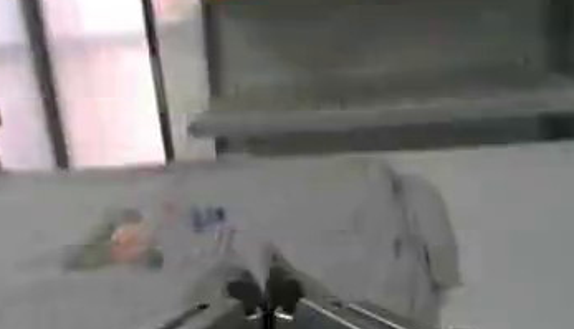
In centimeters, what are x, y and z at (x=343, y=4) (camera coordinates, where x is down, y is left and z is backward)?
(-43.2, -14.9, -149.9)

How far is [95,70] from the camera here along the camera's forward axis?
6.177ft

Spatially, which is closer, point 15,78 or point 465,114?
point 465,114

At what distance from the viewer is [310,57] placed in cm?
154.9

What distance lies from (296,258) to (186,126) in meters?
0.87

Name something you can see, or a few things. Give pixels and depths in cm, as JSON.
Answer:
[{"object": "shirt", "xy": [129, 247], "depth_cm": 48.1}]

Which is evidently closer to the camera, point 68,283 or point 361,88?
point 68,283

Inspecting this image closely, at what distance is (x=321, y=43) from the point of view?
5.036ft

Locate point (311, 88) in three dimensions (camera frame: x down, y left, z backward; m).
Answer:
(-0.199, -0.062, -1.451)

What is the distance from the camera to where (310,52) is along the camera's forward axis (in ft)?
5.07

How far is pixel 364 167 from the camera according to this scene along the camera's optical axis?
0.62 m

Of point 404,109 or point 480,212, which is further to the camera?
point 404,109

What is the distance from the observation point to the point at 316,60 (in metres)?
1.55

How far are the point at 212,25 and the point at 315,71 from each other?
12.50 inches

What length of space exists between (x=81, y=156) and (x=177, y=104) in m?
0.91

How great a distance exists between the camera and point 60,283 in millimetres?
405

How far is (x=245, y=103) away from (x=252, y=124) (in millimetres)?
164

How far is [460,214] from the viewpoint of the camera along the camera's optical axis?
493mm
